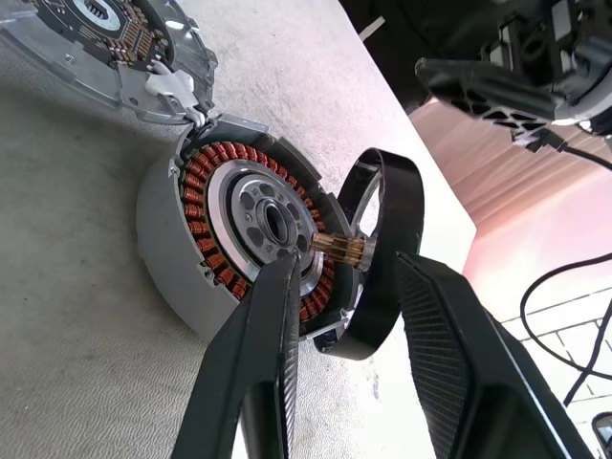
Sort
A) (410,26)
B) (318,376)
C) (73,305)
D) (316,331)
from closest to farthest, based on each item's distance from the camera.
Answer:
(73,305) → (316,331) → (318,376) → (410,26)

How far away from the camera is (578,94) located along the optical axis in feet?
0.567

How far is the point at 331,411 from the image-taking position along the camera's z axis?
176 millimetres

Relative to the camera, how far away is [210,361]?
6.3cm

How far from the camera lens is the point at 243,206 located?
0.462ft

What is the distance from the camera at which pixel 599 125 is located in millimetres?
188

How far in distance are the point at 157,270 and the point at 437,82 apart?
0.143 m

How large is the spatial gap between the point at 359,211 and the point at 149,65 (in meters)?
0.115

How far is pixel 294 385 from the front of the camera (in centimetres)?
7.4

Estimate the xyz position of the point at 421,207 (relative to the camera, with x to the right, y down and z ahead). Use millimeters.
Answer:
(42, -9, 138)

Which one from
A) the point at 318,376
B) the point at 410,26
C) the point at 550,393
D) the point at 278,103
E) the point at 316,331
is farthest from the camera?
the point at 410,26

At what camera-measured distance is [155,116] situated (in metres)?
0.119

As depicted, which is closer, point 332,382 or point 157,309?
point 157,309

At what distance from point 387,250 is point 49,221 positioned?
0.109m

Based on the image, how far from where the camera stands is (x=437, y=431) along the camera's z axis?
6.9cm

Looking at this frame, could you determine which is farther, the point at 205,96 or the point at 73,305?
the point at 205,96

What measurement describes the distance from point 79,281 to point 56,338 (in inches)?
0.72

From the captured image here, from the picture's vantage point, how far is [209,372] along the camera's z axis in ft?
0.200

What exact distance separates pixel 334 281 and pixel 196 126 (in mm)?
84

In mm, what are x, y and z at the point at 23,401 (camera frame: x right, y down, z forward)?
(-69, 41, 89)

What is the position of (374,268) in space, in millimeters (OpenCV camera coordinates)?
(24, 13, 130)

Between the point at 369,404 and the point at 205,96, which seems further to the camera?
the point at 369,404

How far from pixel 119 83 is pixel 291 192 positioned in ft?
0.261
